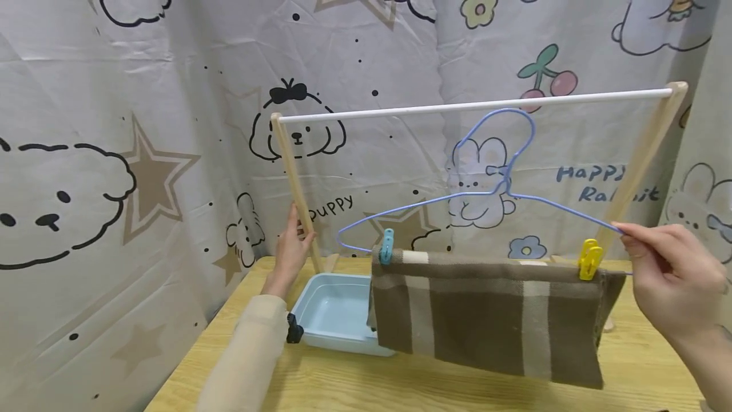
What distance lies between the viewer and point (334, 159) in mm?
679

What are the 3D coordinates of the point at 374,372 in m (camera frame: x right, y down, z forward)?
(0.015, 0.329, 0.502)

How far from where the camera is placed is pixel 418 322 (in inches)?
15.84

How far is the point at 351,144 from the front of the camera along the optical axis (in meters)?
0.654

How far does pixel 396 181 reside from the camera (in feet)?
2.217

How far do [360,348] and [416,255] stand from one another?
0.890 ft

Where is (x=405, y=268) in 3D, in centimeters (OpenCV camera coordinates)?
(5.2, 9.2, 37.8)

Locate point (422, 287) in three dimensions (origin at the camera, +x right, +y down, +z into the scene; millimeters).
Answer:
(75, 121, 381)

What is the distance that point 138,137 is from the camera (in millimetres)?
488

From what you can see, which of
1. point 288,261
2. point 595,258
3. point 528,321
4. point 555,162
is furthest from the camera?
point 555,162

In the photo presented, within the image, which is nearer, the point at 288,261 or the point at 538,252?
the point at 288,261

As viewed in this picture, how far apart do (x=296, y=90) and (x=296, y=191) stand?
0.252m

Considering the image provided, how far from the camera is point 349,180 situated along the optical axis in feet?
2.278

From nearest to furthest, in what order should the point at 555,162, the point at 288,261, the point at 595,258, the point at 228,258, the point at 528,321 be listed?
1. the point at 595,258
2. the point at 528,321
3. the point at 288,261
4. the point at 555,162
5. the point at 228,258

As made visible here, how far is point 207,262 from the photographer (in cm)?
64.4

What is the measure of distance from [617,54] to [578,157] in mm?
214

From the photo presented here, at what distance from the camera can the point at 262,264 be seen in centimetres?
81.7

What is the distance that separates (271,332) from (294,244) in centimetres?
18.5

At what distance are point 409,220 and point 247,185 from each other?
1.477 ft

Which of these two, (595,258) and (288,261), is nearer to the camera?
(595,258)

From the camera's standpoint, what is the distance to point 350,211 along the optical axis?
2.433 feet

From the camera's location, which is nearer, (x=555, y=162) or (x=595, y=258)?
(x=595, y=258)

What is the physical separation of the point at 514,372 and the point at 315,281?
40.5cm
